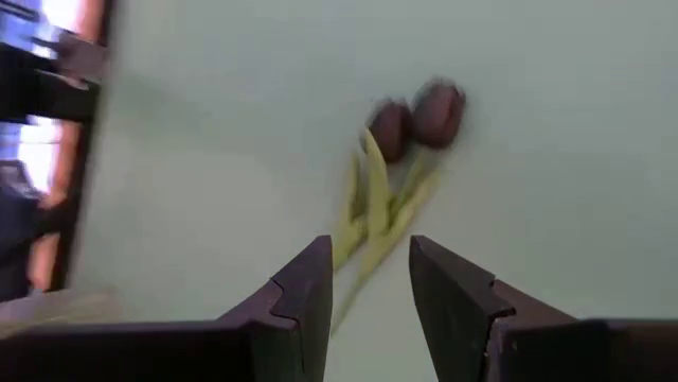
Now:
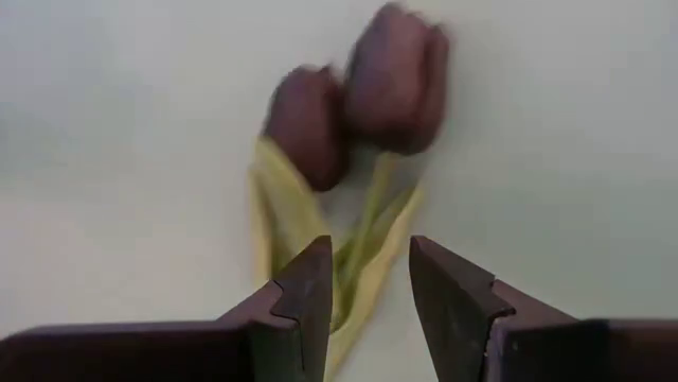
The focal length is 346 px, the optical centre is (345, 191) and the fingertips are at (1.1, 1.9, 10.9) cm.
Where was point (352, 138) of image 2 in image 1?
[408, 136]
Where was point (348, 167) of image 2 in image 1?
[404, 151]
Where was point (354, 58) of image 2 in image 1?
[418, 104]
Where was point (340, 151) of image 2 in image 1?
[402, 143]
